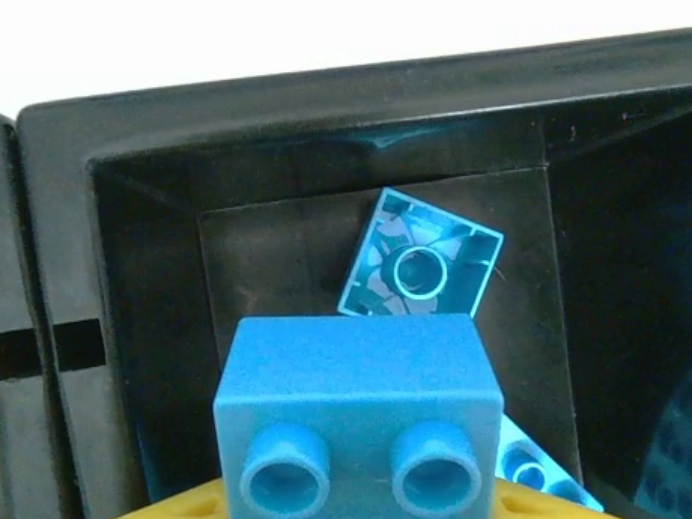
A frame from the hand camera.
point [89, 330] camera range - 85 mm
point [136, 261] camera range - 101 mm
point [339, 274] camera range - 161 mm
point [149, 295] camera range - 106 mm
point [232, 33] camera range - 162 mm
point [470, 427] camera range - 65 mm
